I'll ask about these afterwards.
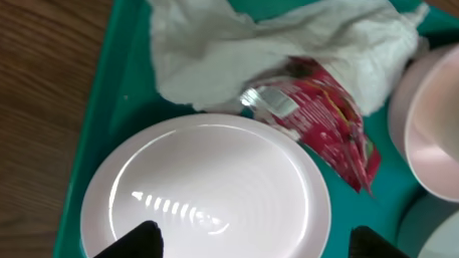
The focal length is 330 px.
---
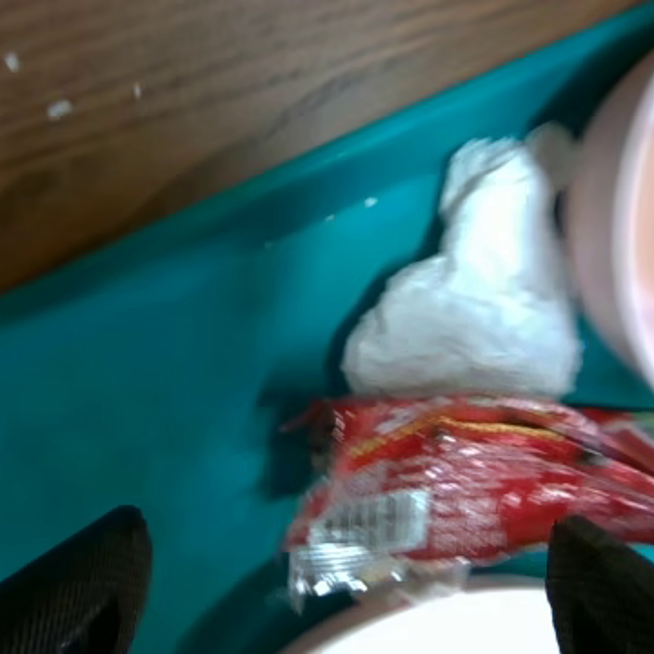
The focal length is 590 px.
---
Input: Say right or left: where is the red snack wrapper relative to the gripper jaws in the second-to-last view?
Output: right
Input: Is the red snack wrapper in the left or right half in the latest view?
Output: right
